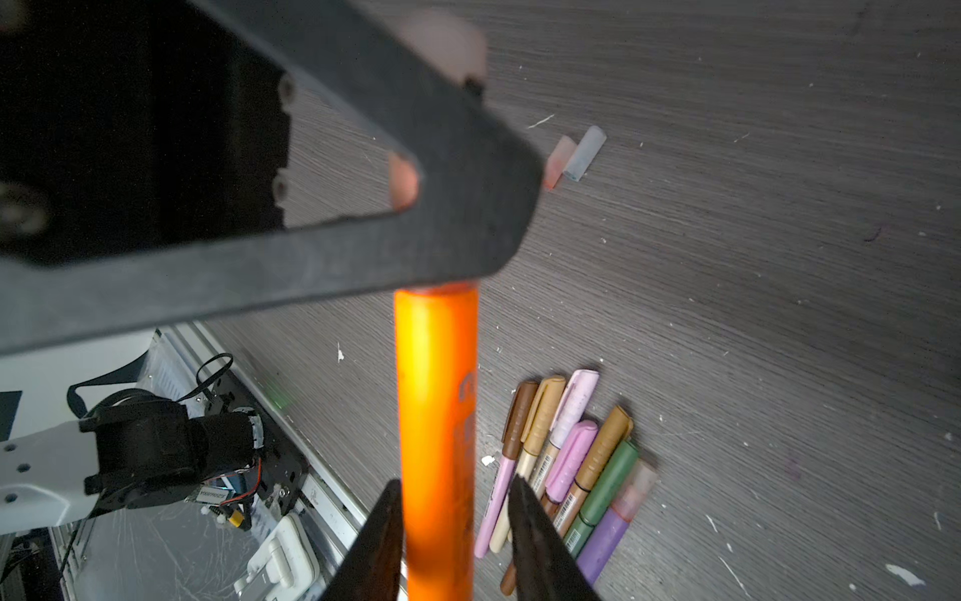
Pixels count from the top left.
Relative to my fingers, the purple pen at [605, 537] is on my right.
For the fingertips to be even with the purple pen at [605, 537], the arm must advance 0.07 m.
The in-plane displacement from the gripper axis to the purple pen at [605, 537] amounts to 0.10 m right and 0.14 m down.
